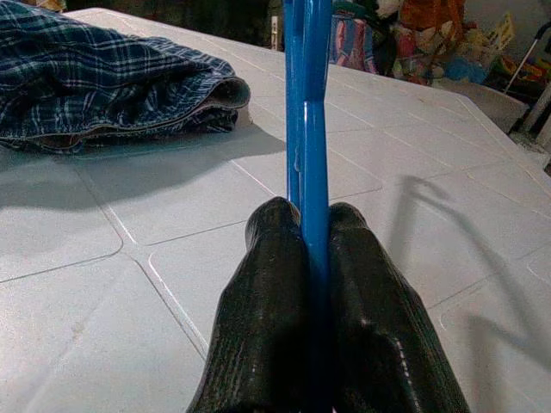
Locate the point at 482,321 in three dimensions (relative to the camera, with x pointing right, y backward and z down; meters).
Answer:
(0.103, -0.171, 0.058)

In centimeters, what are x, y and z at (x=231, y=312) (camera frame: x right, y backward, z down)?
(-0.8, -6.1, 1.9)

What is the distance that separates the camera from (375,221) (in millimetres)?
225

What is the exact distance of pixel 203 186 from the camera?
22.3 cm

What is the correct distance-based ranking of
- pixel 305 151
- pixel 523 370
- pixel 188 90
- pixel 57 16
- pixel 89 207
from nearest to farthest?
pixel 305 151 → pixel 523 370 → pixel 89 207 → pixel 57 16 → pixel 188 90

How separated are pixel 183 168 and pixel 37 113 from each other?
4.01 inches

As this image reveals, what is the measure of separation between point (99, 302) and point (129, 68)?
0.18 m

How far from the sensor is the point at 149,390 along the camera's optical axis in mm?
119

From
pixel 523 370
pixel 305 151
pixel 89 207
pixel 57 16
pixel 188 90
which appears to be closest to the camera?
pixel 305 151

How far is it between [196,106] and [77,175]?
0.342 ft

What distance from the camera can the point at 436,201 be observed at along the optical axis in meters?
0.26

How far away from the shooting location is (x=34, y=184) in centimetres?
19.5

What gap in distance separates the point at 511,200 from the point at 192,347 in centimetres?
28.3

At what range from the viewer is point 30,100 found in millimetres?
230

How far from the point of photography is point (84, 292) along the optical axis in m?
0.14

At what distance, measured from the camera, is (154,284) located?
0.508 feet

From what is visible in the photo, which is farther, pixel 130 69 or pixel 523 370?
pixel 130 69

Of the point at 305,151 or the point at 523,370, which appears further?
the point at 523,370

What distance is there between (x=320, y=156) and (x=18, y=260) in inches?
5.66

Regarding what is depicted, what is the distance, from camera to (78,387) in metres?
0.12

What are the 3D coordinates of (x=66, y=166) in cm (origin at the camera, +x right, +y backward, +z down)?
(-12.7, -21.3, -2.3)

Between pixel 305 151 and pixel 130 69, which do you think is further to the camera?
pixel 130 69

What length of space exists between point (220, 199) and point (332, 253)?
0.496 ft
